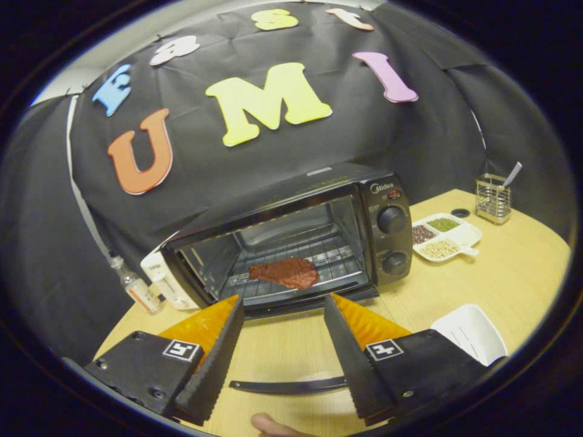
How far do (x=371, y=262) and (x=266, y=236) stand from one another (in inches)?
10.95

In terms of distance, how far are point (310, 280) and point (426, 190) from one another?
60.9 cm

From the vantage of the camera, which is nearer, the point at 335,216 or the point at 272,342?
the point at 272,342

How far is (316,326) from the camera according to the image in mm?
245

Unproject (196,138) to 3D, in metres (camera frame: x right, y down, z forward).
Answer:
(-0.302, -0.296, 0.523)

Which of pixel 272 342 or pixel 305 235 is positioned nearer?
pixel 272 342

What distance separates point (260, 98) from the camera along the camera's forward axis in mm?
506

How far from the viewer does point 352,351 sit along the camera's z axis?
0.234 feet

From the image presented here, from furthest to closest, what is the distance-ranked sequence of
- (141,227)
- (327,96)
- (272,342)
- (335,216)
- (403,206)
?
1. (141,227)
2. (327,96)
3. (335,216)
4. (272,342)
5. (403,206)

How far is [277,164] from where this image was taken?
560mm

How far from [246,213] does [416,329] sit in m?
0.283

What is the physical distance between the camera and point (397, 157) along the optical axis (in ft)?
1.812

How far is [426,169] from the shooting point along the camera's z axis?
56.2 cm

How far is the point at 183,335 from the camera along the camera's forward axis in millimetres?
77

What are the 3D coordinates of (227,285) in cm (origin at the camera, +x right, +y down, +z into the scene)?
(-11.6, 14.0, 32.3)

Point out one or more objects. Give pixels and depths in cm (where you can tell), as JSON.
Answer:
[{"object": "meat", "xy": [284, 272], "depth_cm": 29.3}, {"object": "black toaster oven", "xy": [293, 243], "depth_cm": 42.5}, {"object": "white divided tray", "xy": [446, 237], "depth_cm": 29.8}, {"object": "table", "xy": [506, 279]}]

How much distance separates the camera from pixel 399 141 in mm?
534

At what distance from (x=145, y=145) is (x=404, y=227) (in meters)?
0.780
